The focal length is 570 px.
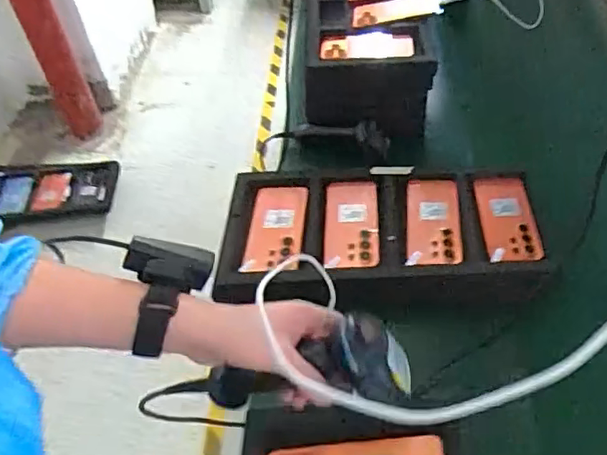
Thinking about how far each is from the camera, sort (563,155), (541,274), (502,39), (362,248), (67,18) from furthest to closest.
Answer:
(67,18) > (563,155) > (502,39) > (362,248) > (541,274)

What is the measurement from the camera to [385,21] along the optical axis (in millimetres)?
1064

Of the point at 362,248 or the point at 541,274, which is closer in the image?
the point at 541,274

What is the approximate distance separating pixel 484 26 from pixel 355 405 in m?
0.943

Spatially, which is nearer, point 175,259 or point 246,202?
point 175,259

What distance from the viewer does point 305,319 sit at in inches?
20.55

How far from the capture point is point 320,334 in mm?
522

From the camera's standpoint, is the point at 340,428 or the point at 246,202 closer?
the point at 340,428

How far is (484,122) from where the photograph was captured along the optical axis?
1197mm

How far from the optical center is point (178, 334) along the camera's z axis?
492mm

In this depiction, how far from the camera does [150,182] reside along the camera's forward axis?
213.9 centimetres

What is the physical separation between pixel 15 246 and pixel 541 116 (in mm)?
1029

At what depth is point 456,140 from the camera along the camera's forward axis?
3.464 feet

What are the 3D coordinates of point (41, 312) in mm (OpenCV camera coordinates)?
(-188, 61, 463)

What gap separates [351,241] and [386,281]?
0.096 m

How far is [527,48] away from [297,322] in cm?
83.3

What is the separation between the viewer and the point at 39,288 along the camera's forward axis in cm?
46.2

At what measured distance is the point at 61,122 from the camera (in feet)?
7.125

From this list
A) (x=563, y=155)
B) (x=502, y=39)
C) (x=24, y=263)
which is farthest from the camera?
(x=563, y=155)

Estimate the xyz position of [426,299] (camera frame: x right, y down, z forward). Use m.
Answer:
(0.166, 0.097, 0.755)

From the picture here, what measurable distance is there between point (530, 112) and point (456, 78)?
183mm

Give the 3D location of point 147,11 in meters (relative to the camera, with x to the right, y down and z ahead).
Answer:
(-0.634, -0.904, 2.480)

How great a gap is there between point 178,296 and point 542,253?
52.7 cm
